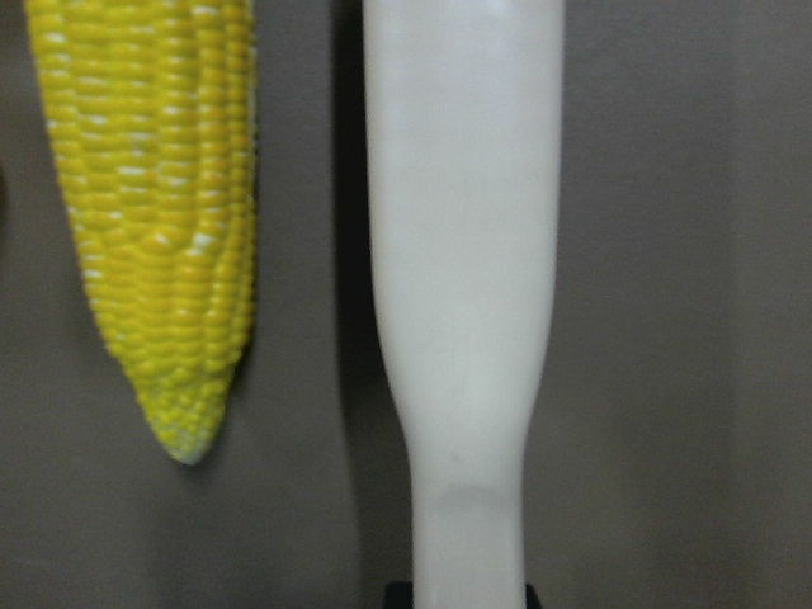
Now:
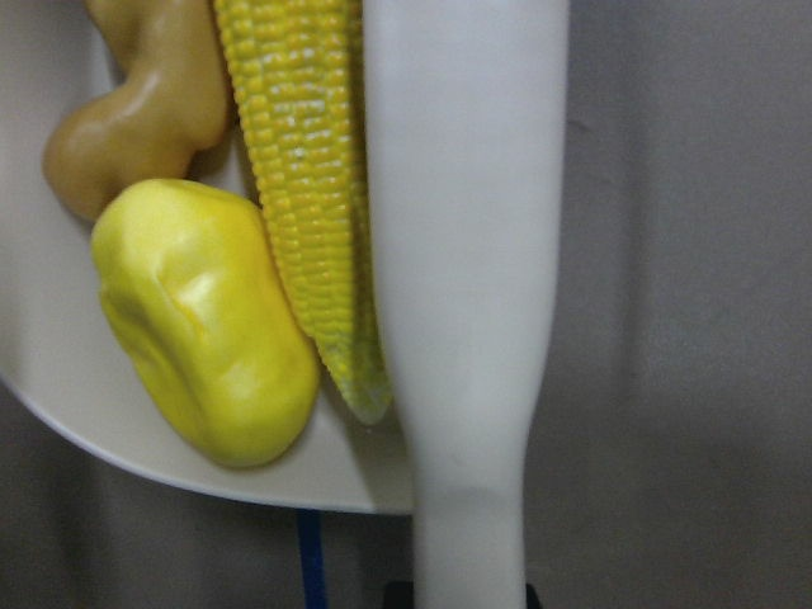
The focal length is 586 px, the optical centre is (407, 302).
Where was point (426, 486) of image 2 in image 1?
moved
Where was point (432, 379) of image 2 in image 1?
moved
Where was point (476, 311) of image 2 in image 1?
moved
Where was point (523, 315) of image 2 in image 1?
moved
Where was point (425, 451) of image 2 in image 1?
moved
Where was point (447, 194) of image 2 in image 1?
moved
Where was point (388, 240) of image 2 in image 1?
moved
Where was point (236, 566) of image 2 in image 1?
out of view
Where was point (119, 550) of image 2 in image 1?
out of view
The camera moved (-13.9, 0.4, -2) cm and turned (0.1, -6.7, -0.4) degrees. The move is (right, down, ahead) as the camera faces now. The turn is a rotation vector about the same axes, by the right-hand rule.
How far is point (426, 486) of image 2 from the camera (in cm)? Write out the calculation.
In image 1: it moved, so can't triangulate
Depth ~ 12.0 cm
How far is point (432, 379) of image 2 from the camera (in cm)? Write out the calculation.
In image 1: it moved, so can't triangulate
Depth ~ 11.4 cm
